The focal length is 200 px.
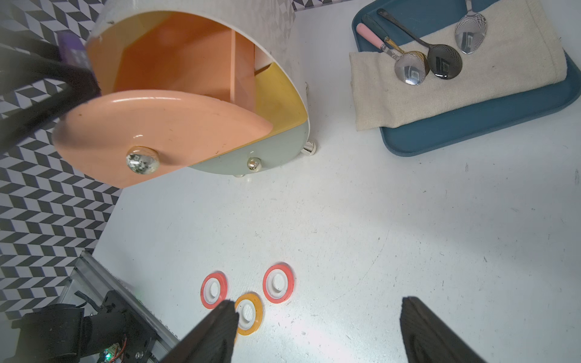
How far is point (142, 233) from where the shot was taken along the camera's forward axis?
468 mm

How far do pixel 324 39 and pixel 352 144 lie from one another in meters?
0.24

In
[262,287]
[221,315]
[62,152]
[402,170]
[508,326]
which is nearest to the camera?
[221,315]

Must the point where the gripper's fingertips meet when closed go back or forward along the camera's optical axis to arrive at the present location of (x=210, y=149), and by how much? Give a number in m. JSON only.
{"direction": "forward", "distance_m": 0.084}

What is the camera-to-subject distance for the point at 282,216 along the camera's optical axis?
1.105ft

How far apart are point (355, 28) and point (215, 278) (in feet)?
1.64

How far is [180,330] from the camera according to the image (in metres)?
0.35

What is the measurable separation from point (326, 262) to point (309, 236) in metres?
0.04

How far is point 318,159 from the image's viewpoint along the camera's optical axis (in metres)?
0.34

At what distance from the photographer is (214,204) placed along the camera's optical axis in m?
0.40

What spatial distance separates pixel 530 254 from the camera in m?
0.21

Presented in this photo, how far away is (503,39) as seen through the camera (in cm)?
27.0

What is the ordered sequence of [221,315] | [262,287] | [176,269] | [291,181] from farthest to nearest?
[176,269] > [291,181] > [262,287] > [221,315]

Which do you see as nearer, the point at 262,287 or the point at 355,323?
the point at 355,323

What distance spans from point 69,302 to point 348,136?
75.0 cm

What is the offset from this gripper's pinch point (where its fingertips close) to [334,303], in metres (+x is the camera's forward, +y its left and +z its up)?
(0.178, -0.038, -0.092)

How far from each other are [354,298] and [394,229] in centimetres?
9.9

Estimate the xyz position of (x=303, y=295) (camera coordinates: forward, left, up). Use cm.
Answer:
(29.0, -0.2, -14.3)

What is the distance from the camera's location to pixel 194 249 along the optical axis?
0.39 m

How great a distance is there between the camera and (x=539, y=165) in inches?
9.06

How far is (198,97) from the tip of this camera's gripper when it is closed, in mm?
142

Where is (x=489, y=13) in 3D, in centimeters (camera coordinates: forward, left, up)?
(28.6, -26.2, 23.2)

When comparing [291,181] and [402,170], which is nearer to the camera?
[402,170]

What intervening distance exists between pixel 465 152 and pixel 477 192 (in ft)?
0.16

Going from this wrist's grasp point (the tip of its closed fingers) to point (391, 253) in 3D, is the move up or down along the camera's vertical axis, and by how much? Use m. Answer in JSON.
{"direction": "down", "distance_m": 0.027}

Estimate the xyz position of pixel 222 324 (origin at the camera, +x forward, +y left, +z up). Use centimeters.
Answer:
(8.0, 3.2, -5.0)
